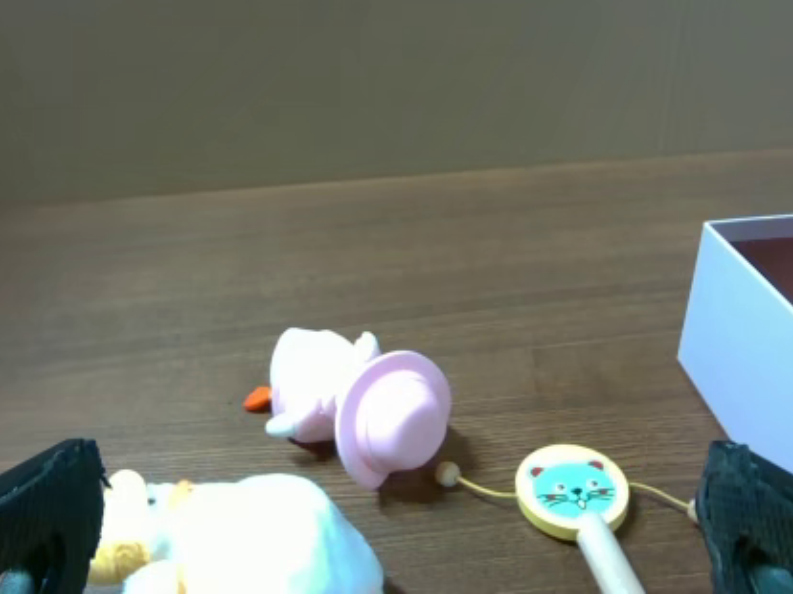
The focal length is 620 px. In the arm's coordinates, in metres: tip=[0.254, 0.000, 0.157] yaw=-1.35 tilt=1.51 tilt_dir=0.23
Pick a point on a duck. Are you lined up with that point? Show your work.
Duck: pixel (317, 382)
Spot straight below the gripper: below the image
Gap right in the image ≈ -0.053 m
Gap up in the image ≈ 0.173 m
Image right, in the arm's axes = (cos(yaw), sin(yaw)) = (cos(-1.35), sin(-1.35)) = (0.219, -0.976)
Image up, in the arm's axes = (-sin(yaw), cos(yaw)) = (0.976, 0.219)
Move = gap right · image right + gap up · image up = -0.053 · (0.219, -0.976) + 0.173 · (0.976, 0.219) = (0.157, 0.090) m
Target = tip + move = (0.254, 0.000) + (0.157, 0.090) = (0.411, 0.090) m
Length of the move = √(0.157² + 0.090²) = 0.181 m
Lined up (within 0.02 m)? 0.181 ≥ 0.02, so no
